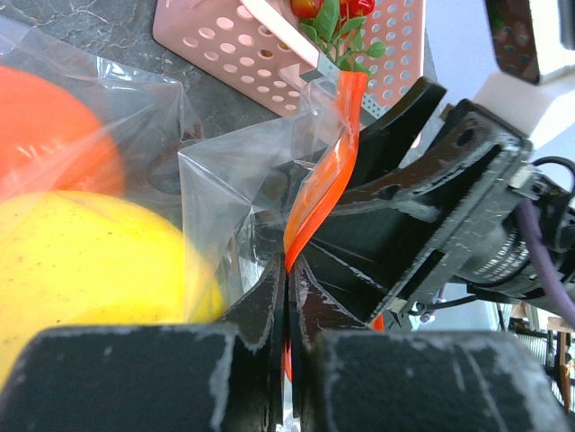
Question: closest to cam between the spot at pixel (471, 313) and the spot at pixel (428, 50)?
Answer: The spot at pixel (428, 50), it seems.

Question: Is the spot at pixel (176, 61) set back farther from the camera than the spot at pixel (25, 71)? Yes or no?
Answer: Yes.

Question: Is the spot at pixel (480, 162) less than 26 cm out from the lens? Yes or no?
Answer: Yes.

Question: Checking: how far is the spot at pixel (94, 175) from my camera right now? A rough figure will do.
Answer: Maybe 17 cm.

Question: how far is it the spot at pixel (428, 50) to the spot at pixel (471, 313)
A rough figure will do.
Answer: I get 50 cm.

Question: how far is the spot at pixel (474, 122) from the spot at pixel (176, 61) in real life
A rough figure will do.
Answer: Somewhere around 18 cm.

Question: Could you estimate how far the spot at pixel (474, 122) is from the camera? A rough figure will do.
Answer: Its depth is about 13 cm.

